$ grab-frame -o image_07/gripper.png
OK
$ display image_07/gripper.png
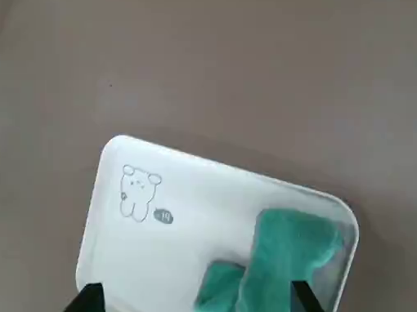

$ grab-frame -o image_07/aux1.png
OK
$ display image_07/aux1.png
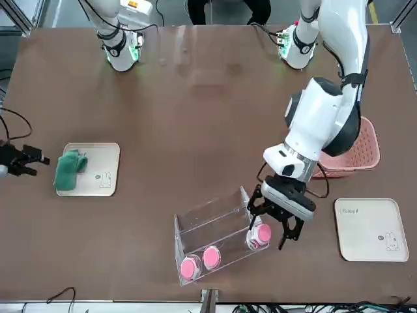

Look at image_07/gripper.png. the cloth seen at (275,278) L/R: Right
